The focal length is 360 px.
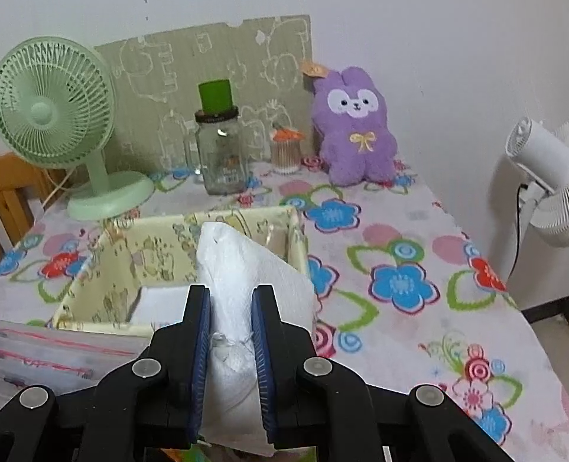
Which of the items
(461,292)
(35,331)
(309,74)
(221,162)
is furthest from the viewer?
(309,74)

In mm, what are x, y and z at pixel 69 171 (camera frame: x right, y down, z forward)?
(-480, -131, 707)

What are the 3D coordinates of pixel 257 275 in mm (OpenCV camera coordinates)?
(-10, 17, 137)

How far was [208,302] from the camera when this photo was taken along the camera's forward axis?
0.112 metres

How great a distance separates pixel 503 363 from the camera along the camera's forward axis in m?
0.282

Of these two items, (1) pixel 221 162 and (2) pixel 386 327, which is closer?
(2) pixel 386 327

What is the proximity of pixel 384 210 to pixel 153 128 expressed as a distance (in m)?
0.469

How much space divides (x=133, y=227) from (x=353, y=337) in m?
0.246

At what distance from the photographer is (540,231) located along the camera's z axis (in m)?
0.637

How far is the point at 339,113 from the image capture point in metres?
0.587

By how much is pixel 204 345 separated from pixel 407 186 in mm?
557

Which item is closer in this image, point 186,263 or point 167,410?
point 167,410

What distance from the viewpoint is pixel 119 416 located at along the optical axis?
0.058 metres

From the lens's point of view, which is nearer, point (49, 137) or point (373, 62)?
point (49, 137)

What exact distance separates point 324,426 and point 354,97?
23.64 inches

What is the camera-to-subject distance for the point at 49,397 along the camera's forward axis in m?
0.061

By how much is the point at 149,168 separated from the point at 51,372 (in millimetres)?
664

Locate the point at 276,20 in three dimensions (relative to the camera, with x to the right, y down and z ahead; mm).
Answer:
(-3, -382, 586)

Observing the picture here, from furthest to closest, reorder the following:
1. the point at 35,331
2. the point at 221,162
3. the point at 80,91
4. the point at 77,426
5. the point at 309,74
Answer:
the point at 309,74 > the point at 221,162 > the point at 80,91 > the point at 35,331 > the point at 77,426

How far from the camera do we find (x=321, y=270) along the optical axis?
0.425 meters

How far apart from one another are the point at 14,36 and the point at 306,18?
60.8cm

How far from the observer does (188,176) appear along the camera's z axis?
2.249ft

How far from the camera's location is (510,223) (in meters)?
0.866
